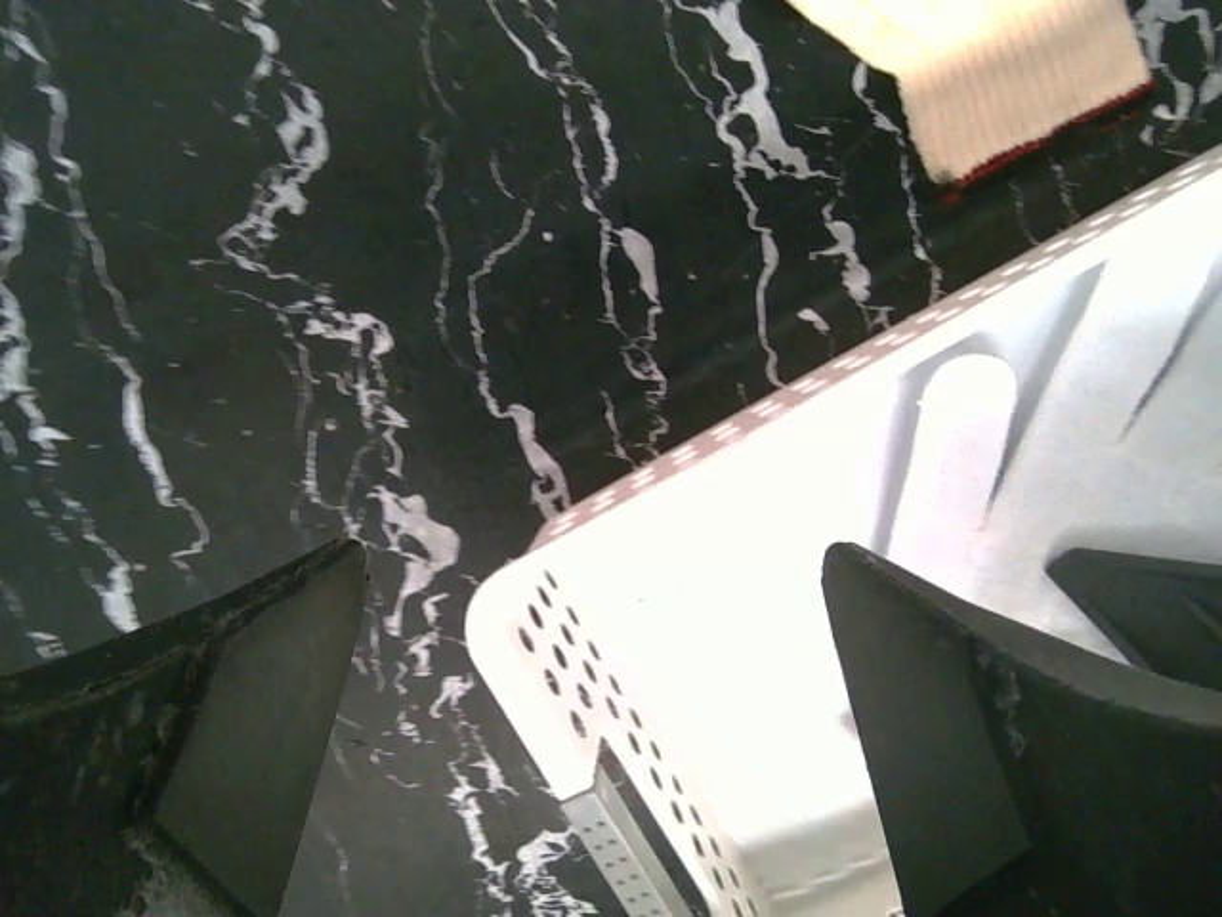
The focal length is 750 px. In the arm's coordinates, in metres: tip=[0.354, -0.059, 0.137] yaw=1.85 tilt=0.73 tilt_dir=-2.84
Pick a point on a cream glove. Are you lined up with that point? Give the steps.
Cream glove: at (990, 75)
Going straight down, the gripper lands at: (598, 512)
Gap right in the image ≈ 0.124 m
Gap up in the image ≈ 0.131 m
Image right, in the arm's axes = (cos(yaw), sin(yaw)) = (cos(1.85), sin(1.85)) = (-0.276, 0.961)
Image up, in the arm's axes = (-sin(yaw), cos(yaw)) = (-0.961, -0.276)
Move = gap right × image right + gap up × image up = 0.124 × (-0.276, 0.961) + 0.131 × (-0.961, -0.276) = (-0.160, 0.083) m
New position = tip + move = (0.354, -0.059) + (-0.160, 0.083) = (0.194, 0.024) m
Length of the move = √((-0.160)² + 0.083²) = 0.180 m
Lined up (within 0.02 m)? 0.180 ≥ 0.02, so no
